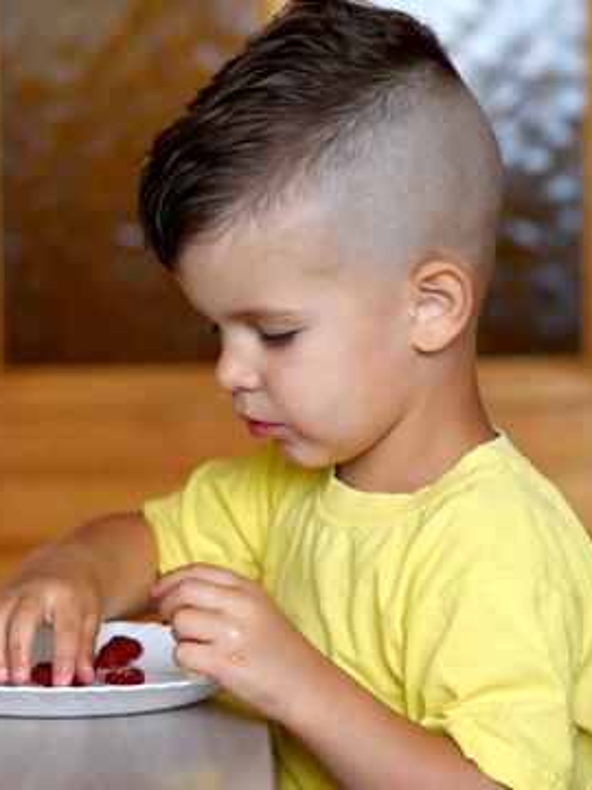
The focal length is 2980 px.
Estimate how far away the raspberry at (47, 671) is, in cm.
134.7
